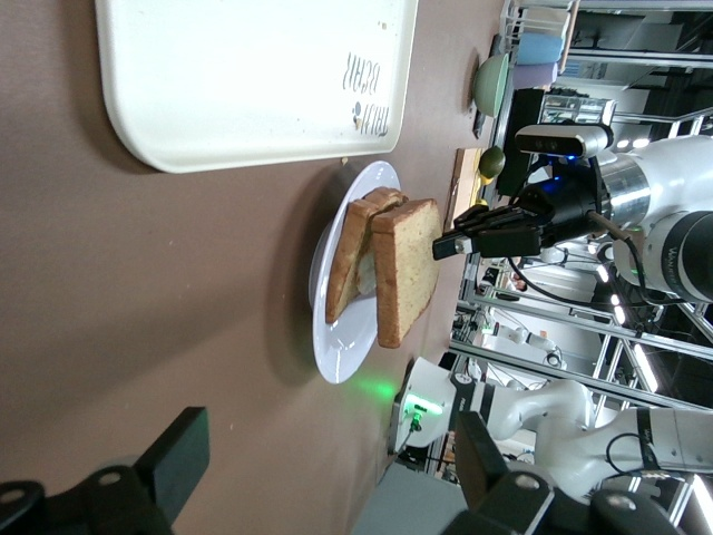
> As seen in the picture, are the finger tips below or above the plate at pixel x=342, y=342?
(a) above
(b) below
(b)
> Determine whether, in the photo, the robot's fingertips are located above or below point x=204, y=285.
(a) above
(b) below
(b)
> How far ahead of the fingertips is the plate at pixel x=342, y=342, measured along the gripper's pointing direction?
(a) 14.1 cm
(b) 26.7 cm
(b)
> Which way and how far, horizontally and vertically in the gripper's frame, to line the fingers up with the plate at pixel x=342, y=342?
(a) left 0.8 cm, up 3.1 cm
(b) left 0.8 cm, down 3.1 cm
(b)
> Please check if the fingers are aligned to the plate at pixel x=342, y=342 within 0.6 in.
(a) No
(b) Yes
(a)
